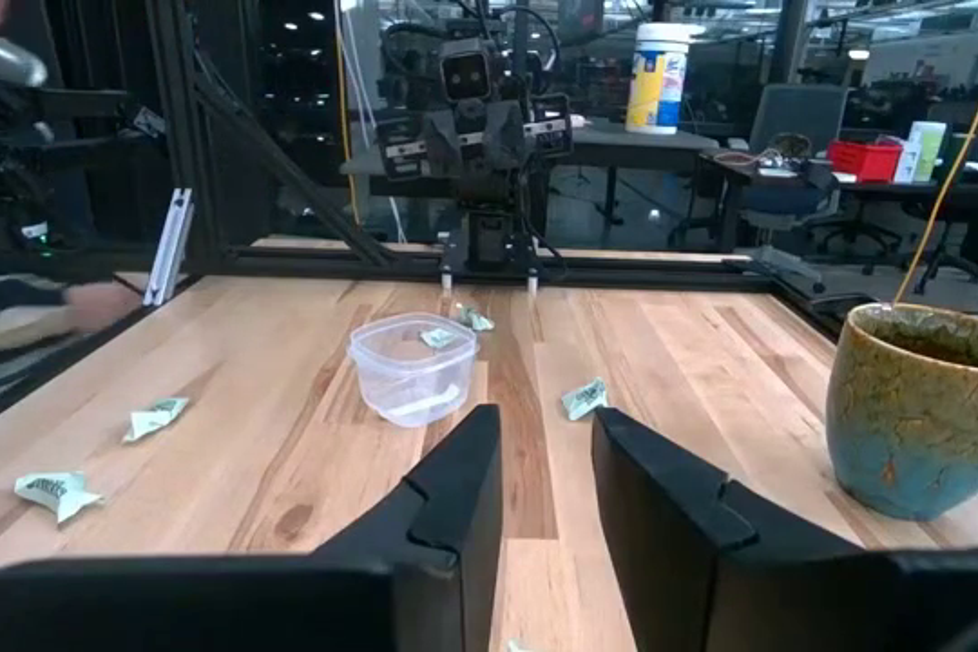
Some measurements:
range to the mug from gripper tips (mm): 302
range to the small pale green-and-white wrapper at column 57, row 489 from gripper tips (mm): 365
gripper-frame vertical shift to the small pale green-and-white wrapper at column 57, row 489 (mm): down 153
